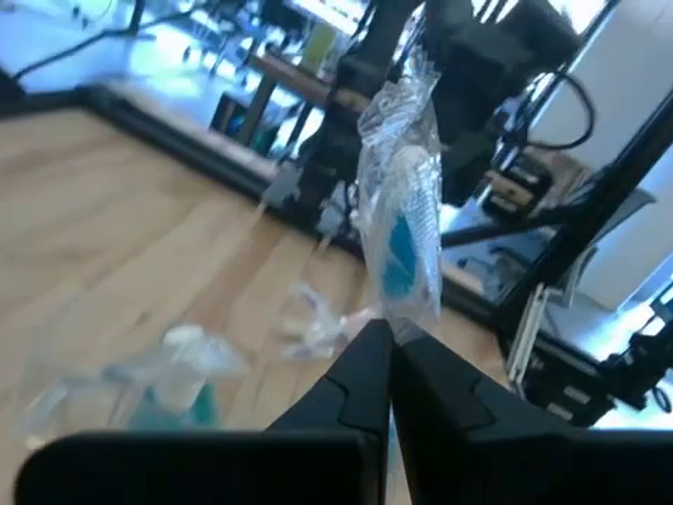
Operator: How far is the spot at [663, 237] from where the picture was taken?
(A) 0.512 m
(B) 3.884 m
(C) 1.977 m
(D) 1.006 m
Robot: B
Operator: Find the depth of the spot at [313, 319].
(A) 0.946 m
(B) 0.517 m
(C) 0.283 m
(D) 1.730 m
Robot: B
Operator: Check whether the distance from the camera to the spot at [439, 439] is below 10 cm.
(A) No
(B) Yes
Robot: B
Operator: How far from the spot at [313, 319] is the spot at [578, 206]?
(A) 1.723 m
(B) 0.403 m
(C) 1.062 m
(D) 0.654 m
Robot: B
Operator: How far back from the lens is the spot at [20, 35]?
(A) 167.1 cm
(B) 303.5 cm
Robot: B
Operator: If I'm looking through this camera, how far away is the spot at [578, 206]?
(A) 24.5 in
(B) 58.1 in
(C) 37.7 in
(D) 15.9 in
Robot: A
